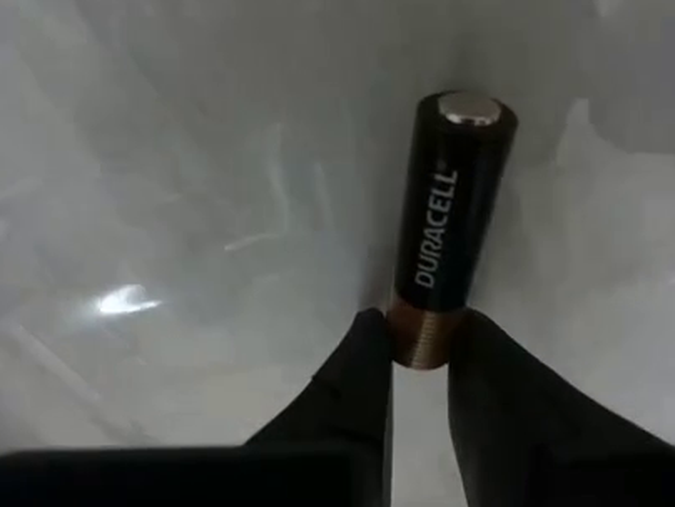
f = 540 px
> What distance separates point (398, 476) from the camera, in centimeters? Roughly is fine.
14 centimeters
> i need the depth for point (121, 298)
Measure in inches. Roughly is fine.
4 inches
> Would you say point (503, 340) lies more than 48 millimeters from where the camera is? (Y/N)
Y
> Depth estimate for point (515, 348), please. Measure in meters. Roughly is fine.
0.08 meters
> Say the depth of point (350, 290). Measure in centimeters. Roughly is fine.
11 centimeters
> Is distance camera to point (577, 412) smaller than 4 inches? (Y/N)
Y
